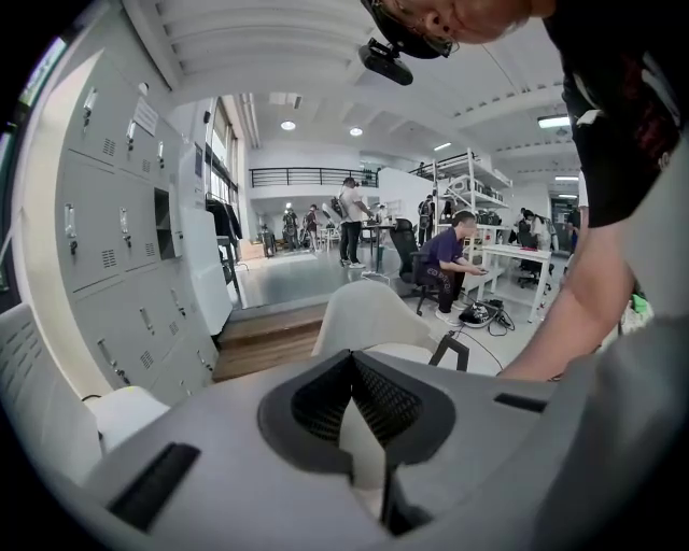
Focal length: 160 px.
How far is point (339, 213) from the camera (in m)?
2.69
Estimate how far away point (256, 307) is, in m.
1.53
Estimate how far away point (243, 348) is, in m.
1.16
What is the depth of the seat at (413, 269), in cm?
200.3
